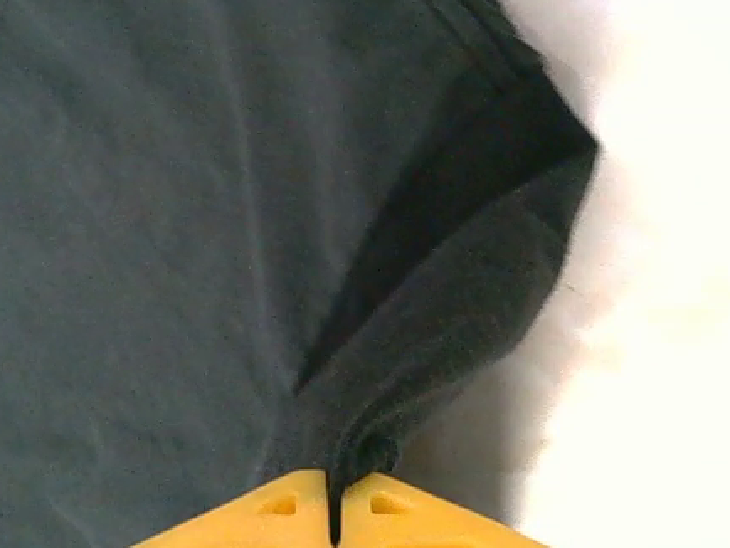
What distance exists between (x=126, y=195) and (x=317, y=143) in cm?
11.9

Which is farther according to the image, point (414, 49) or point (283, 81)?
point (283, 81)

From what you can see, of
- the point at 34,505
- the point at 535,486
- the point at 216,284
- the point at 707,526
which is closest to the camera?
the point at 707,526

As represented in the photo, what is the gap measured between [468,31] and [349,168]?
0.060m

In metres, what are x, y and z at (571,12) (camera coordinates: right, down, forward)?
(0.059, -0.076, 0.192)

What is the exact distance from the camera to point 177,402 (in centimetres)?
29.8

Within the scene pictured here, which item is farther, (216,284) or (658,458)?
(216,284)

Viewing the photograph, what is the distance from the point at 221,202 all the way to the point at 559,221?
0.141 m

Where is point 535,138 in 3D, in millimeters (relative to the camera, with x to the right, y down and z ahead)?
(49, -40, 195)

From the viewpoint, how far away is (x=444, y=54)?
0.207 m

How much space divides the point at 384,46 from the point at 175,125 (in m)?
0.111

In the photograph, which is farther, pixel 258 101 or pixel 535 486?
pixel 258 101

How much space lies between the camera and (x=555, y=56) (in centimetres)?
19.5

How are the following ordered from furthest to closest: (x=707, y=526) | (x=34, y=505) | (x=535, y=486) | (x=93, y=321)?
(x=34, y=505) → (x=93, y=321) → (x=535, y=486) → (x=707, y=526)

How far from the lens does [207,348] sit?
11.25 inches

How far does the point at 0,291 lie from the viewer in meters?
0.383

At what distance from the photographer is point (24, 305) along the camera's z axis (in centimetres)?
36.9

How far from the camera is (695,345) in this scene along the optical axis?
18.2cm

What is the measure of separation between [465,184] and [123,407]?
0.211 m

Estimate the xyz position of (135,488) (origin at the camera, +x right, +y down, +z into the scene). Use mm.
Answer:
(-112, 105, 318)

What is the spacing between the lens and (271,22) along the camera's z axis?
0.793ft

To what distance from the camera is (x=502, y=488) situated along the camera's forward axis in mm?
218

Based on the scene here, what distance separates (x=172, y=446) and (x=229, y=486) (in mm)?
39
